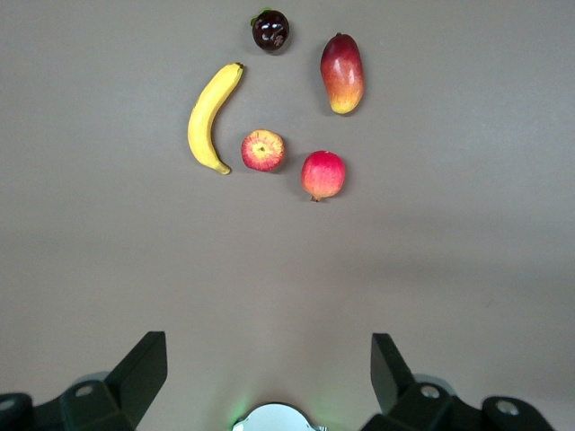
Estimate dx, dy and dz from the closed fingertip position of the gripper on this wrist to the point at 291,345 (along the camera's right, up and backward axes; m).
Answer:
(0.013, -0.193, -0.539)

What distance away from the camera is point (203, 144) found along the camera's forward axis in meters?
0.605

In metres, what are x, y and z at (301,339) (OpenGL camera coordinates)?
(0.022, -0.243, -0.700)

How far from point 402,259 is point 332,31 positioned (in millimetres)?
423

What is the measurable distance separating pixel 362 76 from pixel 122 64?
43.0 centimetres

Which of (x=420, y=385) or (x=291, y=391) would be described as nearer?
(x=420, y=385)

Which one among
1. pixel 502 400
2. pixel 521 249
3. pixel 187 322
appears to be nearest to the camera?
pixel 502 400

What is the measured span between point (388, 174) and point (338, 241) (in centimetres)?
15.4

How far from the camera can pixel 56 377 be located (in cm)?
76.1

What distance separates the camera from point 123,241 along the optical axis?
2.265 ft

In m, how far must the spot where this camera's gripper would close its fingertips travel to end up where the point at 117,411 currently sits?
0.084

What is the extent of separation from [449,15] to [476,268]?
443 millimetres

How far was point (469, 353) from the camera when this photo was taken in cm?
67.8

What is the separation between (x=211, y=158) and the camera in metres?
0.619

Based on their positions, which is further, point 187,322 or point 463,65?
point 187,322

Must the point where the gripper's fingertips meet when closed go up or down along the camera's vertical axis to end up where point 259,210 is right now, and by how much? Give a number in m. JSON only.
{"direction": "up", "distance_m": 0.079}

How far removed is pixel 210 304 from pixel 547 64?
2.429ft

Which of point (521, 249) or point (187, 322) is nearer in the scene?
point (521, 249)

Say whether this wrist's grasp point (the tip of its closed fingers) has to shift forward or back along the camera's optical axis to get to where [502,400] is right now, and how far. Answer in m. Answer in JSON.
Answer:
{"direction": "back", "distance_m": 0.066}

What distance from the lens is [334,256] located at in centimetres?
66.3

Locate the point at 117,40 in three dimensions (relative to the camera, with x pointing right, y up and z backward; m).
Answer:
(-0.311, 0.321, -0.621)

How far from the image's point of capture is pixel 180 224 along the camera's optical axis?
675 mm

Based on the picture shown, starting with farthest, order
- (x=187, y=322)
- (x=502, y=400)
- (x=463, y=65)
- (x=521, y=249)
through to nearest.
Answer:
(x=187, y=322) > (x=521, y=249) > (x=463, y=65) > (x=502, y=400)

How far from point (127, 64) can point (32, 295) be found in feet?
1.696

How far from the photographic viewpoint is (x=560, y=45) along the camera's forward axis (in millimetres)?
569

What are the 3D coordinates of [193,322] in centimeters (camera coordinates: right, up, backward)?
(-19.8, -21.2, -71.1)

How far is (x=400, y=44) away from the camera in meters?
0.587
